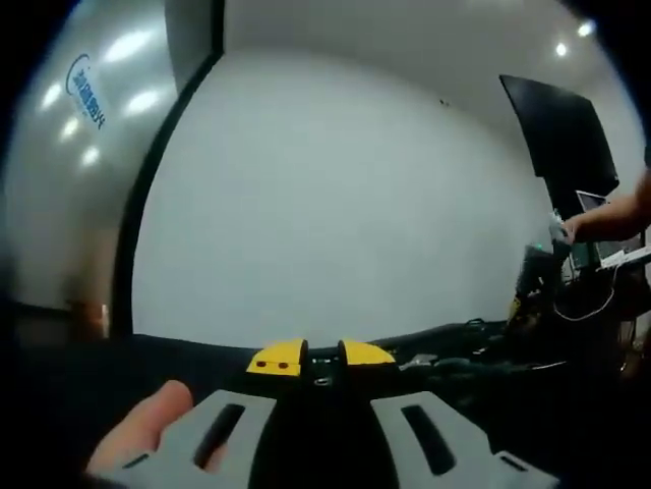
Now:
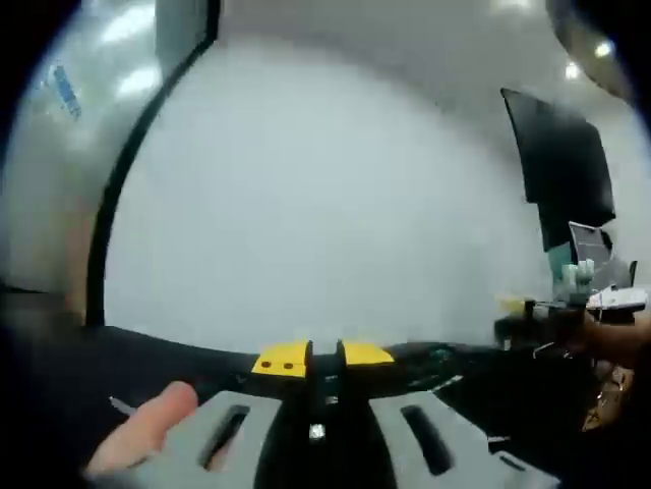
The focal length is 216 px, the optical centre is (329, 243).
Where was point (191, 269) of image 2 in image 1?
[221, 269]
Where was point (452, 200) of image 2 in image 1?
[461, 188]
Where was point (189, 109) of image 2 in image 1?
[203, 118]
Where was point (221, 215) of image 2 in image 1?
[247, 215]
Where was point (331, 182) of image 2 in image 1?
[349, 179]
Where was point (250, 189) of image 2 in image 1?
[274, 190]
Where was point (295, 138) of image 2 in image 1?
[310, 139]
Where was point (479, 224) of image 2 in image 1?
[489, 210]
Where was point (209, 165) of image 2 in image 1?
[230, 169]
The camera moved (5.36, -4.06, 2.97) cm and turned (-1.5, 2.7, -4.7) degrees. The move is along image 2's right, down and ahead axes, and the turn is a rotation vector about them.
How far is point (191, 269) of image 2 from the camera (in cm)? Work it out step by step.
Match in image 1: (221, 269)
Lens distortion: too large to triangulate
Estimated depth ≈ 54.2 cm
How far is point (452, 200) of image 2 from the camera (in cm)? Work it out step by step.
Match in image 1: (461, 188)
Lens distortion: too large to triangulate
Estimated depth ≈ 105.2 cm
